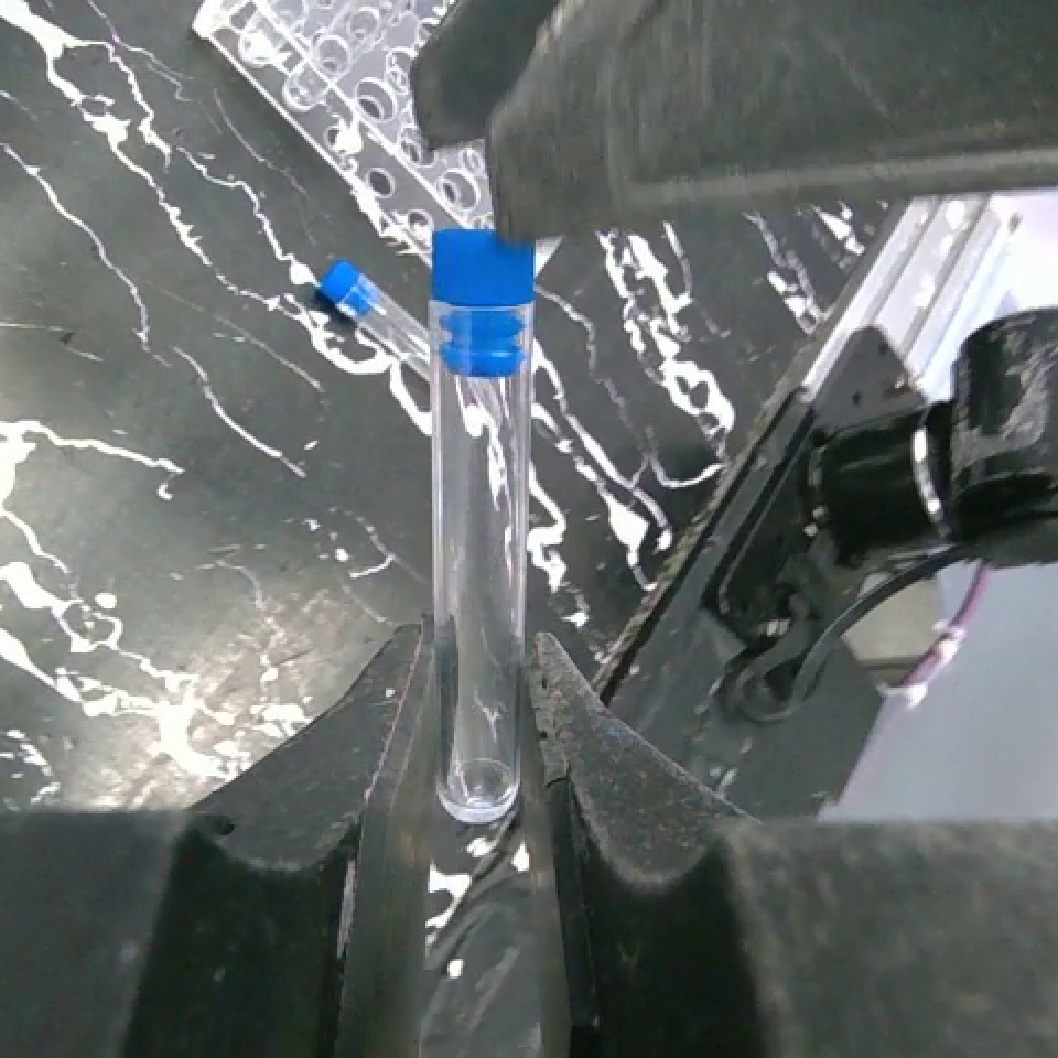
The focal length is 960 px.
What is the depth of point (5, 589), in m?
0.248
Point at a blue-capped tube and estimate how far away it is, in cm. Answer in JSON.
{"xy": [479, 265], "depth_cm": 11.1}
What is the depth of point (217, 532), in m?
0.283
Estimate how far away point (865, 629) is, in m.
0.450
